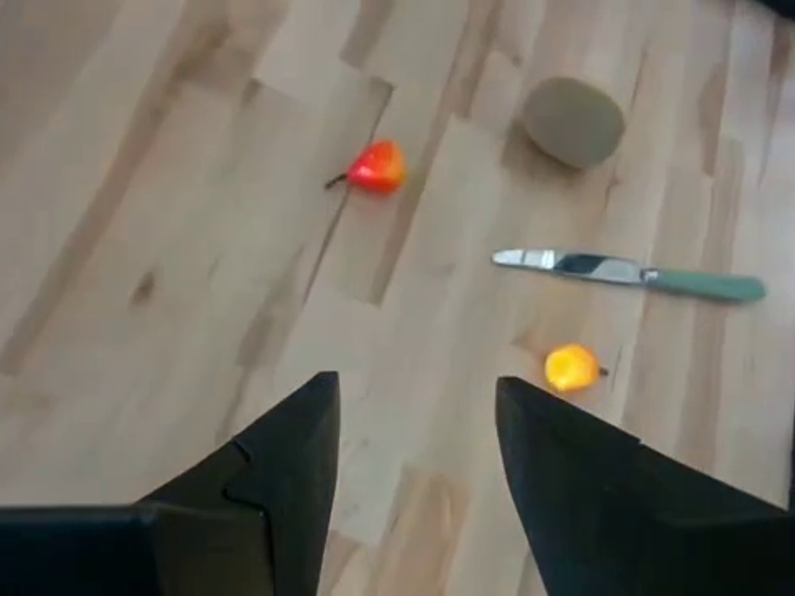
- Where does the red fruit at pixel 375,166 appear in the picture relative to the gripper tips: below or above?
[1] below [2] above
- 2
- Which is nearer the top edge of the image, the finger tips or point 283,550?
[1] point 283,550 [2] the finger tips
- 2
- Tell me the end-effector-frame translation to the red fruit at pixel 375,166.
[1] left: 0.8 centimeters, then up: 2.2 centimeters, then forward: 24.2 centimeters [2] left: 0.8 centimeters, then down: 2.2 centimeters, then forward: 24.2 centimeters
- 1
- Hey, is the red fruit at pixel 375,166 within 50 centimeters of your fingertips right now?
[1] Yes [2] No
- 1
